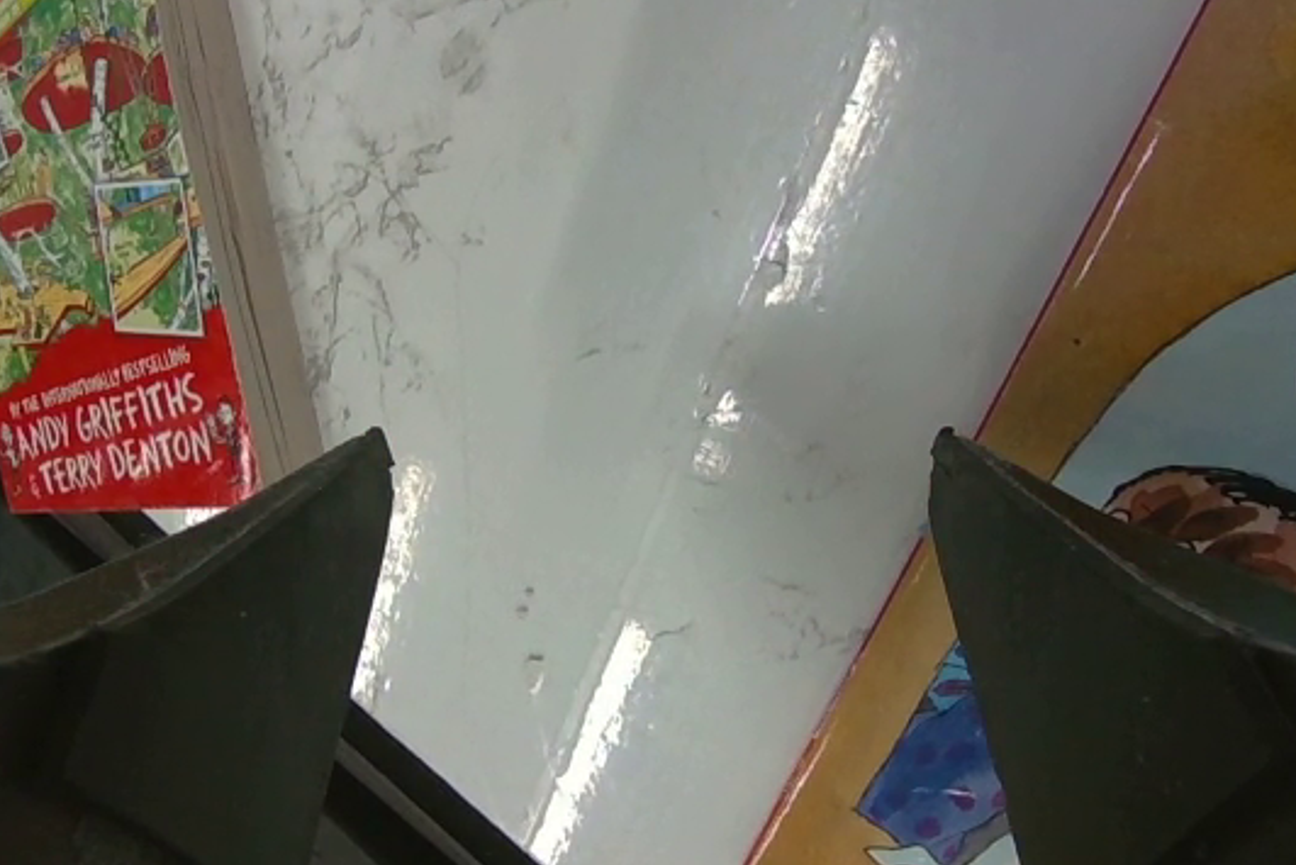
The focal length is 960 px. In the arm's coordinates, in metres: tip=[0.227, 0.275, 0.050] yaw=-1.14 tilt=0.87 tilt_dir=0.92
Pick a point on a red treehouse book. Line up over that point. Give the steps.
Red treehouse book: at (28, 23)
Going straight down, the gripper lands at: (758, 416)
Offset right in the picture ≈ -0.198 m
Offset up in the picture ≈ 0.087 m
Picture right, in the arm's axes = (cos(yaw), sin(yaw)) = (cos(-1.14), sin(-1.14)) = (0.418, -0.909)
Picture up, in the arm's axes = (-sin(yaw), cos(yaw)) = (0.909, 0.418)
Move = offset right · picture right + offset up · picture up = -0.198 · (0.418, -0.909) + 0.087 · (0.909, 0.418) = (-0.004, 0.216) m
Target = tip + move = (0.227, 0.275) + (-0.004, 0.216) = (0.223, 0.491) m
Distance to move = √((-0.004)² + 0.216²) = 0.216 m
Lined up before the move (within 0.02 m)? 0.216 ≥ 0.02, so no
